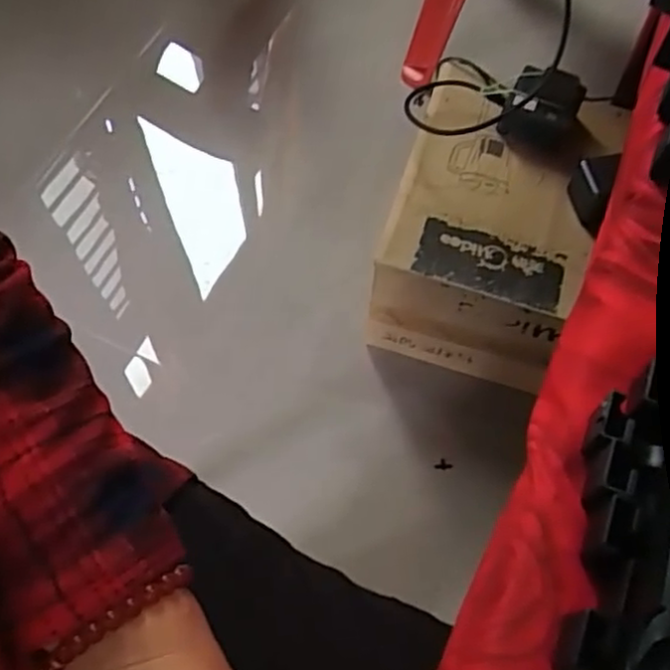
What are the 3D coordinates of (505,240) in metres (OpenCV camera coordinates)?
(0.197, -0.109, 0.798)

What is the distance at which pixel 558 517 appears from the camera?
1.048 ft

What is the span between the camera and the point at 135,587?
263mm

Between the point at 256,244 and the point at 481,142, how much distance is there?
52.82 inches

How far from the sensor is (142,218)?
9.354 feet

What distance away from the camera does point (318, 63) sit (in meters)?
1.463

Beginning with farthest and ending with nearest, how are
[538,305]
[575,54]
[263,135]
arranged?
[263,135]
[575,54]
[538,305]

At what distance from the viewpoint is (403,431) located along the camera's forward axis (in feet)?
2.848

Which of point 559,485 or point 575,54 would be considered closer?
point 559,485

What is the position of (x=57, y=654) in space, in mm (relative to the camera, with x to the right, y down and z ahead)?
(-104, 120, 260)

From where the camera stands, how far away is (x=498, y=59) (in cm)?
136.4

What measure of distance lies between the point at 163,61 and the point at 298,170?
0.443 m

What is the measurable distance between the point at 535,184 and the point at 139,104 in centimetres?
132.3

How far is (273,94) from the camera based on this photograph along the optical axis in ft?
5.842

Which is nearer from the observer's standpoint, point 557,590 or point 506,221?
point 557,590

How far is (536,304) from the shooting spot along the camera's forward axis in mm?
744

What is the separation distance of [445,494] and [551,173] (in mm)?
414

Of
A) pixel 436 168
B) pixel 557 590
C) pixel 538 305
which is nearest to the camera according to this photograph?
pixel 557 590

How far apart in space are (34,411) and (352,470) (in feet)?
2.039

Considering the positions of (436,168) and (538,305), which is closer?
(538,305)

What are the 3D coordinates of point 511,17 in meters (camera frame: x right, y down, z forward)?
(0.345, -0.621, 1.354)

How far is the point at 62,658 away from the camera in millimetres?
260

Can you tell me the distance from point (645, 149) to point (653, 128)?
15mm
